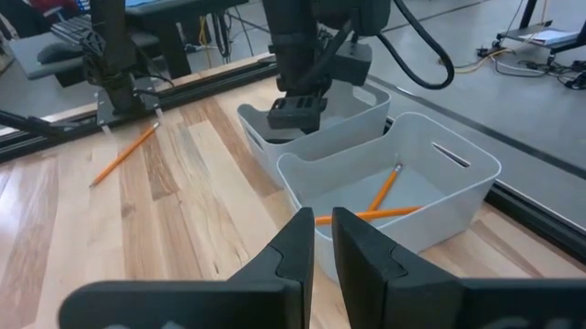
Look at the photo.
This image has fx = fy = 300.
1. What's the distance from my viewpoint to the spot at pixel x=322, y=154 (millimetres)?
389 millimetres.
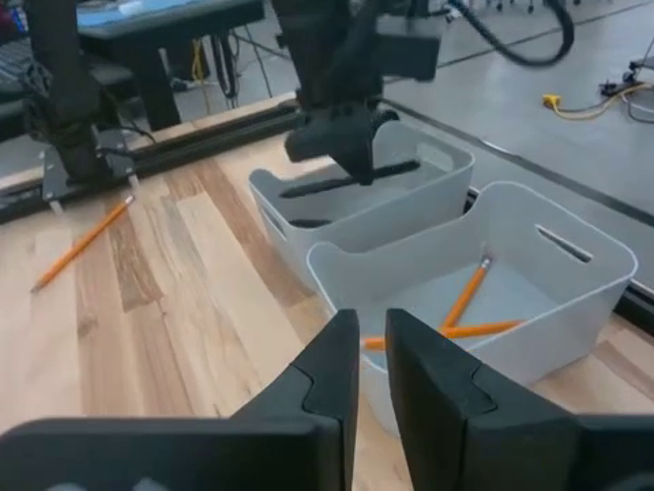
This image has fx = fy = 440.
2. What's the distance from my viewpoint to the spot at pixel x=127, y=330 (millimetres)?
408 millimetres.
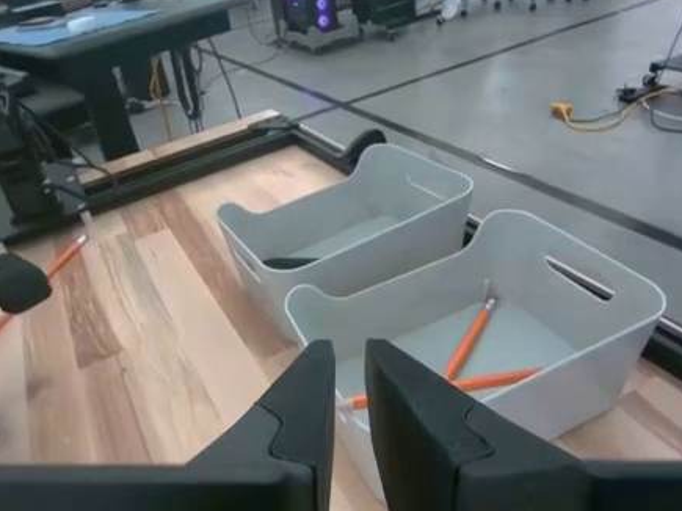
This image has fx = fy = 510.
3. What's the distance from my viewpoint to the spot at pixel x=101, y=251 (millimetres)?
566 millimetres.
